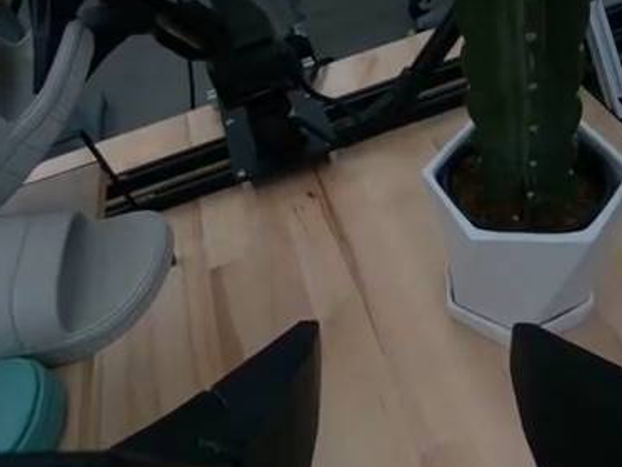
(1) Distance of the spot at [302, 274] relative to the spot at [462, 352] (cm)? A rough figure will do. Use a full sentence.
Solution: The distance separating the spot at [462, 352] and the spot at [302, 274] is roughly 18 cm.
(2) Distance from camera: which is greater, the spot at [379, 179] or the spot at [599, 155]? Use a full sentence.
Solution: Between the spot at [599, 155] and the spot at [379, 179], the one that lies farther from the camera is the spot at [379, 179].
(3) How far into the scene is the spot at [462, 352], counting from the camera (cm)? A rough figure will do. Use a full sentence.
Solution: The camera sees the spot at [462, 352] at a depth of 44 cm.
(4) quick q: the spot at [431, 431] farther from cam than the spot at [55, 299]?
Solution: Yep
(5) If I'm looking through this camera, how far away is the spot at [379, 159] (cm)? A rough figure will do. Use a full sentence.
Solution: Seen from the camera, the spot at [379, 159] lies at a depth of 63 cm.
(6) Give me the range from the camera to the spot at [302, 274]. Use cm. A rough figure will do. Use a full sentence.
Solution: Looking through the camera, the spot at [302, 274] is about 54 cm away.
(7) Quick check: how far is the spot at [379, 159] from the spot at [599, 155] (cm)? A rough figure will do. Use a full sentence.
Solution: Measured point to point, the spot at [379, 159] and the spot at [599, 155] are 29 cm apart.
